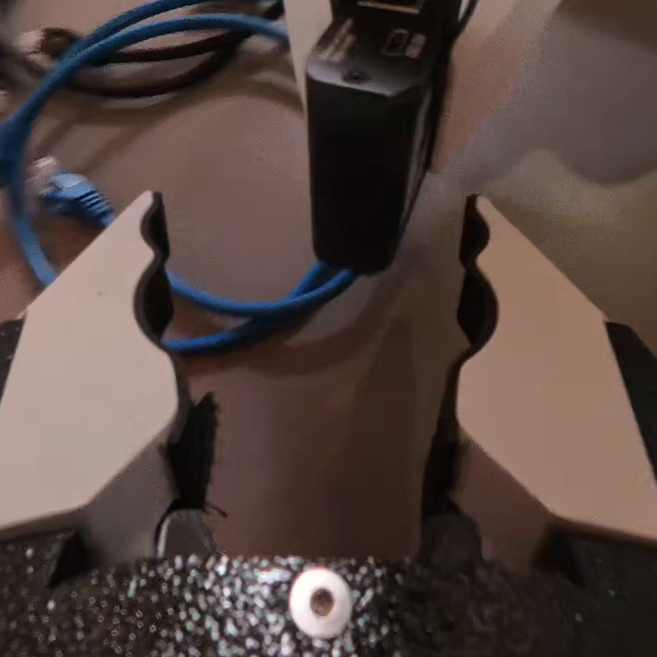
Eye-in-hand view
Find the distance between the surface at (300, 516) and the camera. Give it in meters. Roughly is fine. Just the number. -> 0.17
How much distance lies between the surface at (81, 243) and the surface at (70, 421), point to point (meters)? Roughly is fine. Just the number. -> 0.15
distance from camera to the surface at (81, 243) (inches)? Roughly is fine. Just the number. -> 8
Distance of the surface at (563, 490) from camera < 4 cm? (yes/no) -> no
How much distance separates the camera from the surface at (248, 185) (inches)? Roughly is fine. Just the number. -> 8
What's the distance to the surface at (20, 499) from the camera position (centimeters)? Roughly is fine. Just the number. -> 7
